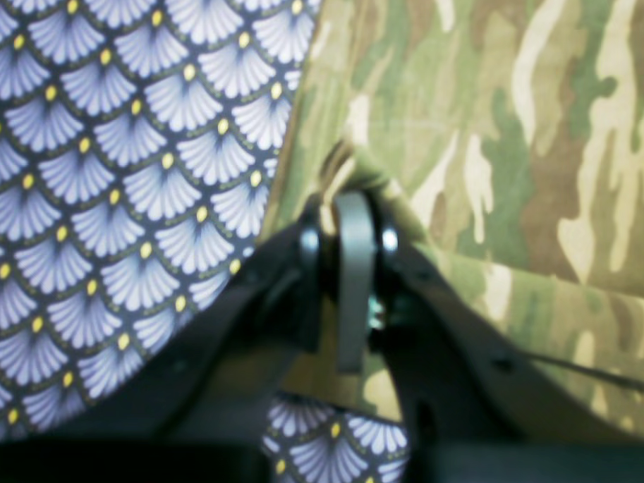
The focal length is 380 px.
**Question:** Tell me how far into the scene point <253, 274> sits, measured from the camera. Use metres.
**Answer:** About 0.085 m from the camera.

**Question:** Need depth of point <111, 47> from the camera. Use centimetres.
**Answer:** About 17.9 cm from the camera.

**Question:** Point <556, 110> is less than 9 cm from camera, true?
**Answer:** No.

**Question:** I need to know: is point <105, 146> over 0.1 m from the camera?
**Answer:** Yes.

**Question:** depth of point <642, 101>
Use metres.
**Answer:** Looks like 0.169 m.

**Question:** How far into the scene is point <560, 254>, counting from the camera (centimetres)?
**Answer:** Its depth is about 16.6 cm.

